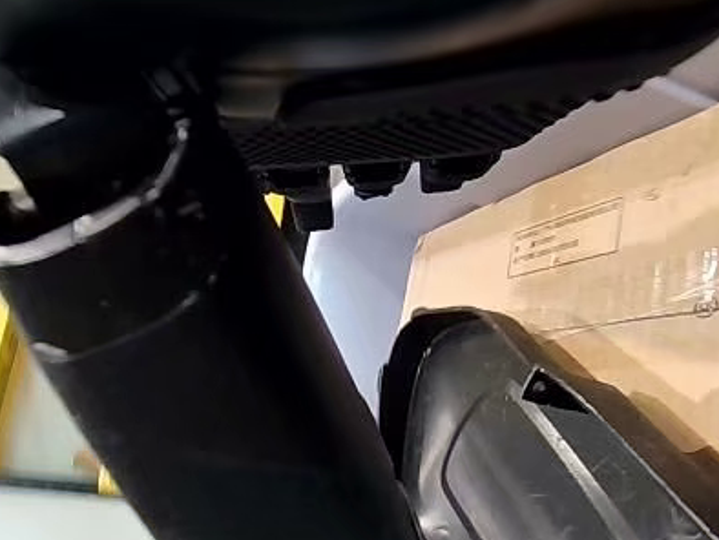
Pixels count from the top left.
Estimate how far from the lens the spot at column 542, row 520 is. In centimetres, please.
Approximately 21 centimetres.
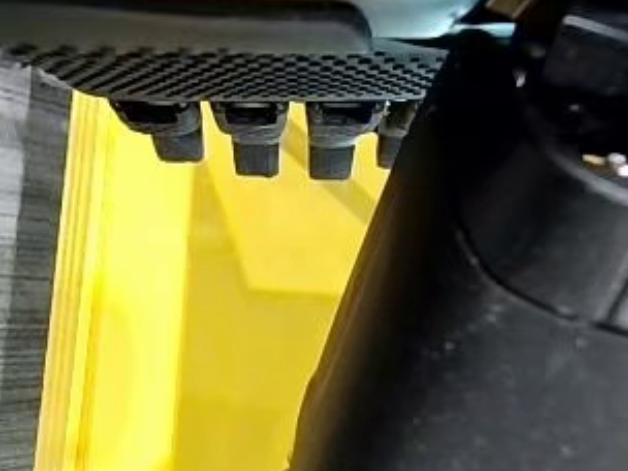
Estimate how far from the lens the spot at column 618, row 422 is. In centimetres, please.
Approximately 7 centimetres.
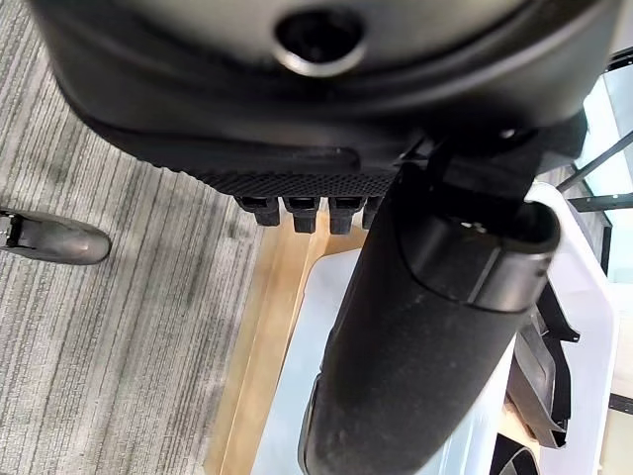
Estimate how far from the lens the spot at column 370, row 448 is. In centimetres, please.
Approximately 7 centimetres.
